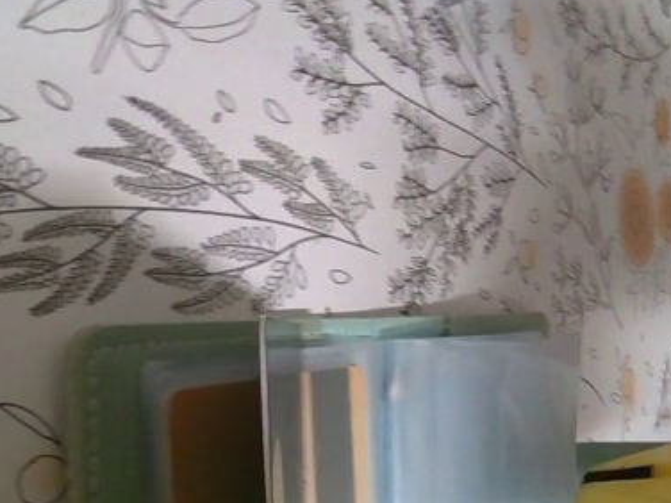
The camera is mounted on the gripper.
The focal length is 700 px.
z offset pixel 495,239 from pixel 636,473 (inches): 1.3
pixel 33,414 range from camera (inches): 3.8
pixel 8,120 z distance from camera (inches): 3.9
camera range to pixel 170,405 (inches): 4.4
